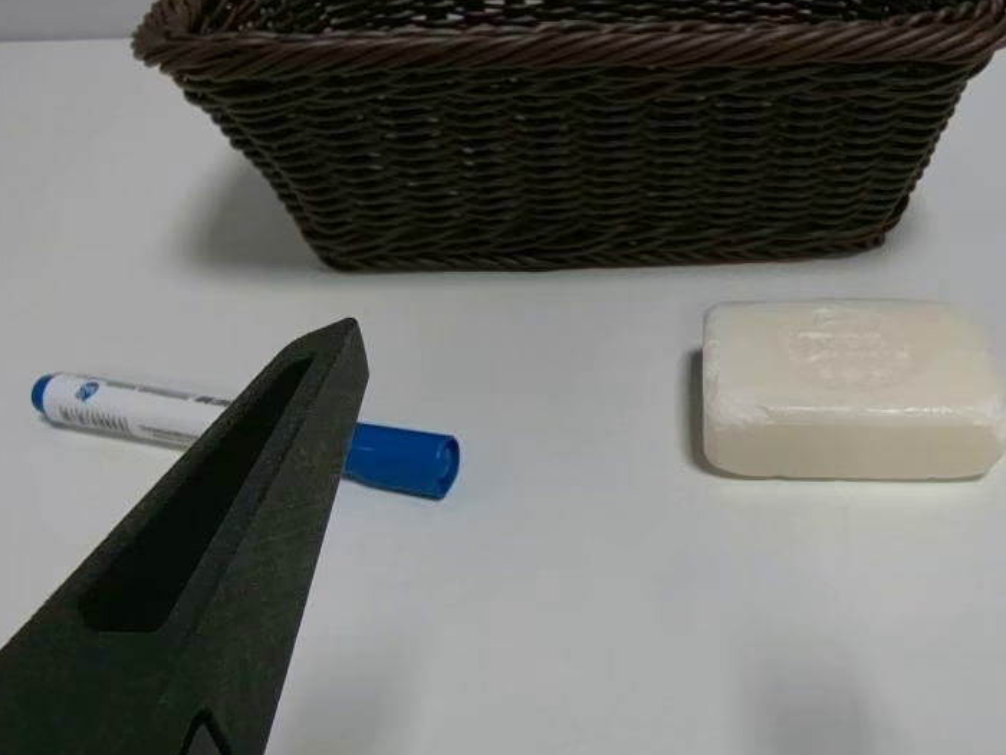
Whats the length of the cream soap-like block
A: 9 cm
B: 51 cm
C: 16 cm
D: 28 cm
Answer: A
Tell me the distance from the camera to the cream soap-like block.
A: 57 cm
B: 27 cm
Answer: B
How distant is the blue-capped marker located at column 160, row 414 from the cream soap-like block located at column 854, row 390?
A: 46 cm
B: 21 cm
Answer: B
